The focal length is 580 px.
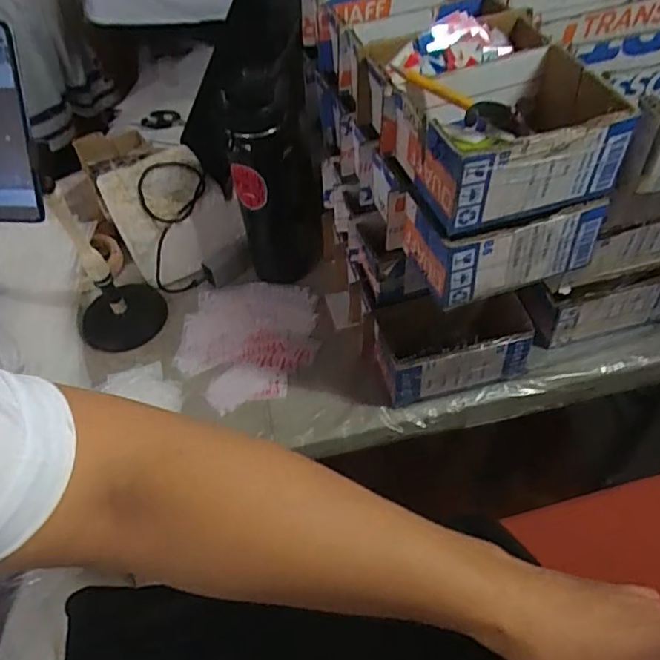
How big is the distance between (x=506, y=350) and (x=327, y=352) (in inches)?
8.53

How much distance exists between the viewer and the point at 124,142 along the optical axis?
993mm

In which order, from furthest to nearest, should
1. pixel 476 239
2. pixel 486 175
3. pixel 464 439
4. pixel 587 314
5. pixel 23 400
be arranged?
pixel 464 439 → pixel 587 314 → pixel 476 239 → pixel 486 175 → pixel 23 400

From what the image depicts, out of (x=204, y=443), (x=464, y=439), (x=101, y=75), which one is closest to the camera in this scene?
(x=204, y=443)

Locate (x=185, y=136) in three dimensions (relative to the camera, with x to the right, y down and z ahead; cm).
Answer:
(-21.4, -28.7, 86.5)

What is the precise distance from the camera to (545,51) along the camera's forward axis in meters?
0.517

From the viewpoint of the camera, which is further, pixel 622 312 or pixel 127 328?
pixel 127 328

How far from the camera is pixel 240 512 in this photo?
291 mm

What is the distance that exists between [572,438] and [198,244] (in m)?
0.887

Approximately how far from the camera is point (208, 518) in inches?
11.35

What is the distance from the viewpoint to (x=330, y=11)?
589 millimetres

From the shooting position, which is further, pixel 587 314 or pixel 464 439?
pixel 464 439

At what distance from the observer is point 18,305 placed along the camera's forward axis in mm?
788

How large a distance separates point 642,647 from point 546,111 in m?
0.416

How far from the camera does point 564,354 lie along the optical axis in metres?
0.681

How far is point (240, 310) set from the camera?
77.6 cm

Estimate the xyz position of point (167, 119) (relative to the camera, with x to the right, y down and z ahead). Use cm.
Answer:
(-32.9, -42.7, 118.3)

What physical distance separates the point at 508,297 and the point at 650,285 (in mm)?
151

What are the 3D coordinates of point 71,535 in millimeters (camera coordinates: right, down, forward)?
(-121, 96, 273)

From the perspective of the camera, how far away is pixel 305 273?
84.7 cm

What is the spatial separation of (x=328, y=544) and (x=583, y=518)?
0.749ft

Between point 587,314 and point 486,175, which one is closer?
point 486,175

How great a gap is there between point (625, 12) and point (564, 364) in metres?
0.359
